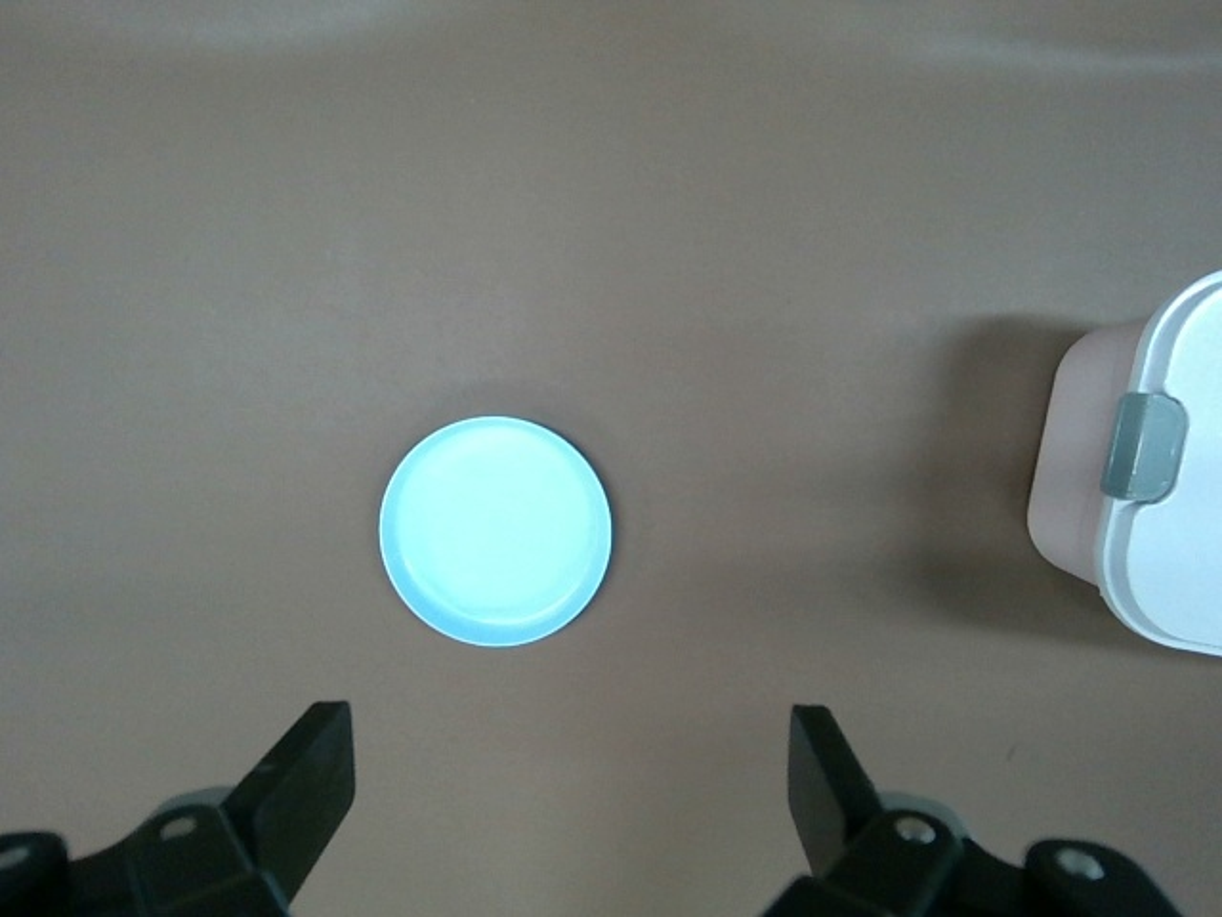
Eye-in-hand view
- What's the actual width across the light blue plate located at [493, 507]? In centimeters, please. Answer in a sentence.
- The estimated width of the light blue plate located at [493, 507] is 18.5 centimeters.
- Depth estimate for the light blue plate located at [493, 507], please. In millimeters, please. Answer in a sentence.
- Relative to the camera, the light blue plate located at [493, 507] sits at a depth of 603 millimeters.
